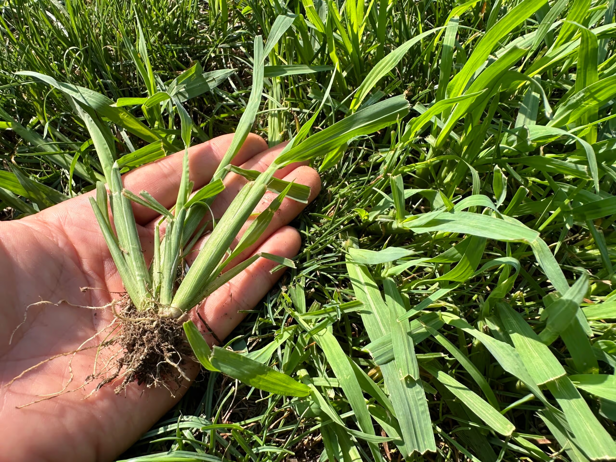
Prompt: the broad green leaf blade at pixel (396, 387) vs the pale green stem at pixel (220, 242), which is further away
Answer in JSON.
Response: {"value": "pale green stem"}

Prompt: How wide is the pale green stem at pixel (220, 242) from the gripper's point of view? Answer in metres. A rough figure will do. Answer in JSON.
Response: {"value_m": 0.01}

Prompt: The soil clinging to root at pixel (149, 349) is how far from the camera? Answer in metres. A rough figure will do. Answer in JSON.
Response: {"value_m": 0.20}

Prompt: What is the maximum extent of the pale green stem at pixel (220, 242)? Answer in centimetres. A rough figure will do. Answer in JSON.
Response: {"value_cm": 7}

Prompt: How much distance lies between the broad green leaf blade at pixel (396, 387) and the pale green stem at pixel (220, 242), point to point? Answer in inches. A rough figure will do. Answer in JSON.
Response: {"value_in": 3}

